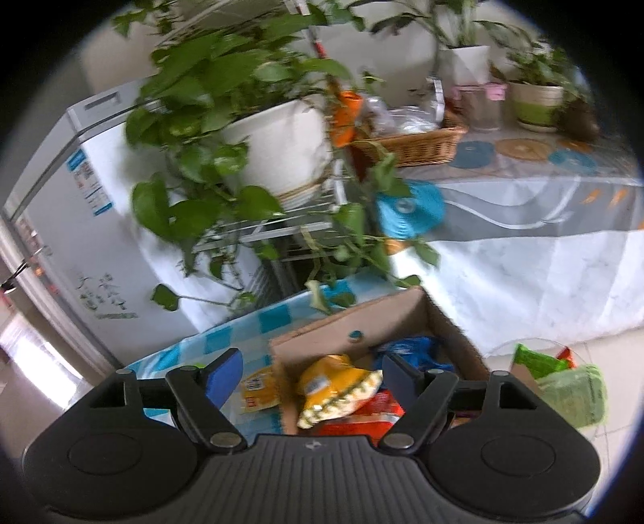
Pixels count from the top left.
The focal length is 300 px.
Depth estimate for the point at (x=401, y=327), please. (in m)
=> It's 0.344 m away.
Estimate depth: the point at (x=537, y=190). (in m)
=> It's about 0.328 m away.
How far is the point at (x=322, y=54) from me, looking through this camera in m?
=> It's 0.379 m away.
